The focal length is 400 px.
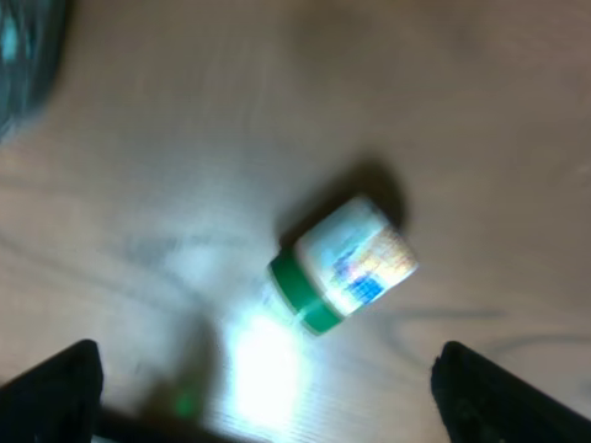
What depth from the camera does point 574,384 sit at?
359 millimetres

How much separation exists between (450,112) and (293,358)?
9.26 inches

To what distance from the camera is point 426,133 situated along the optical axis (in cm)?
30.7

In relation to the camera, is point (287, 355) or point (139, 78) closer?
point (139, 78)

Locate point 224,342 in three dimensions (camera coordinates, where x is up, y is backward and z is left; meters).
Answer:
(-0.105, -0.343, 0.062)

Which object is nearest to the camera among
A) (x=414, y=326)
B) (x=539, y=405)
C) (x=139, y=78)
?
(x=539, y=405)

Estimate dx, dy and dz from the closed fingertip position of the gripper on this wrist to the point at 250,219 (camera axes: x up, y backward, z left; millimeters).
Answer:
(35, -224, 28)

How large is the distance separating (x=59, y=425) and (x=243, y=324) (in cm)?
26.7

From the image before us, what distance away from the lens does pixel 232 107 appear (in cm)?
29.8

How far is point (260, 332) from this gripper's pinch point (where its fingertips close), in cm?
25.6

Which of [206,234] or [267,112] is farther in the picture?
[206,234]

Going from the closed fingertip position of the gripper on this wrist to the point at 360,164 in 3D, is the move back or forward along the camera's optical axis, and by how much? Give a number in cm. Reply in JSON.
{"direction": "forward", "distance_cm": 21.6}

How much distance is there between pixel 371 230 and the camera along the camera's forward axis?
270 millimetres

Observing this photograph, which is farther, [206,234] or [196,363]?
[196,363]

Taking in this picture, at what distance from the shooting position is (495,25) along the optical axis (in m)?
0.292

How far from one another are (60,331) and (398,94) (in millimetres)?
344

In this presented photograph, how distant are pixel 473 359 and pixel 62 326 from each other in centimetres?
35.6

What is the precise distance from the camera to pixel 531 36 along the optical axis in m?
0.294

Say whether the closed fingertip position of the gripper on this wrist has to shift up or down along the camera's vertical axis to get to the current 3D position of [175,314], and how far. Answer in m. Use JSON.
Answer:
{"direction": "down", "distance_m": 0.046}

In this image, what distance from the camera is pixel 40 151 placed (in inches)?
11.86

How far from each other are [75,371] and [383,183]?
0.267m

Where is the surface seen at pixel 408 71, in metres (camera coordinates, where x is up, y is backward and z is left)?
(0.109, -0.297, -0.081)

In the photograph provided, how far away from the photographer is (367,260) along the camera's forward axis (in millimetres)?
267

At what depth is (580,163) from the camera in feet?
1.035

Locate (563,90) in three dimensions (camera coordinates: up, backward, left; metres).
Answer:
(0.095, -0.303, -0.193)

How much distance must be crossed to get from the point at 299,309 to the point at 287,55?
18.2cm

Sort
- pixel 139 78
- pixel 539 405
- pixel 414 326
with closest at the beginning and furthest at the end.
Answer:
pixel 539 405 < pixel 139 78 < pixel 414 326
